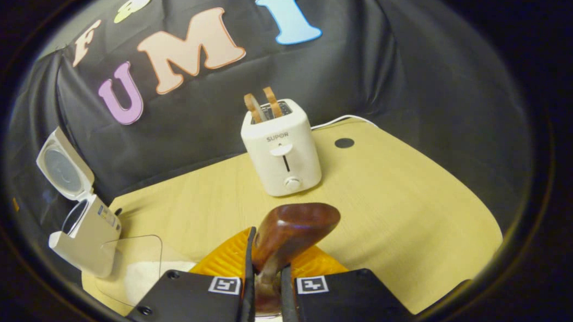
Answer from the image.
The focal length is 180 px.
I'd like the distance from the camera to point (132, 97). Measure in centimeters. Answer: 44.5
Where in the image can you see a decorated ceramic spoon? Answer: No decorated ceramic spoon in this image.
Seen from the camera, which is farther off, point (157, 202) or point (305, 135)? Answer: point (157, 202)
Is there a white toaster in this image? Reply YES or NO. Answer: YES.
